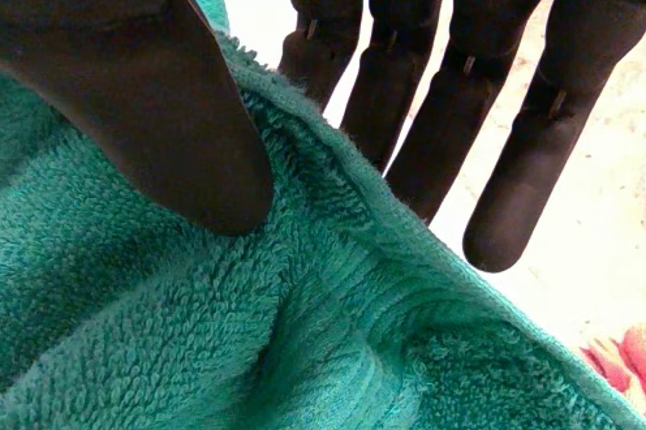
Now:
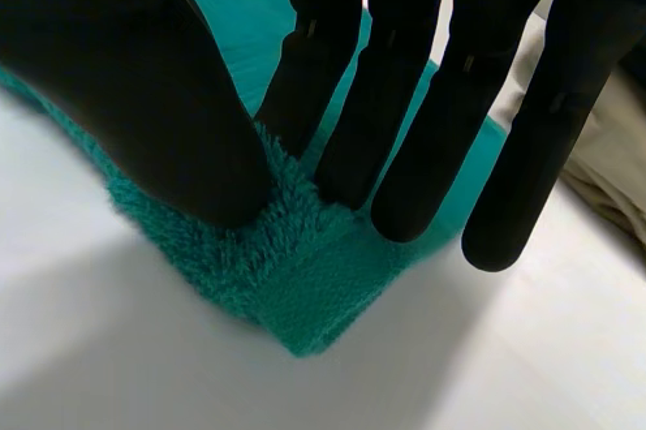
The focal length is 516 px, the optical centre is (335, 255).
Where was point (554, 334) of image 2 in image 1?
out of view
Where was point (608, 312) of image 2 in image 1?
out of view
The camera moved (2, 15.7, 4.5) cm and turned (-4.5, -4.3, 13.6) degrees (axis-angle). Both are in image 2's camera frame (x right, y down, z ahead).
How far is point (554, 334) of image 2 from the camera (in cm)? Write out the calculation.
Match in image 1: out of view, so can't triangulate
Estimated depth ≈ 17.7 cm
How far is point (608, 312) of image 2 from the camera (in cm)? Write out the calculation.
Match in image 1: out of view, so can't triangulate
Estimated depth ≈ 20.2 cm
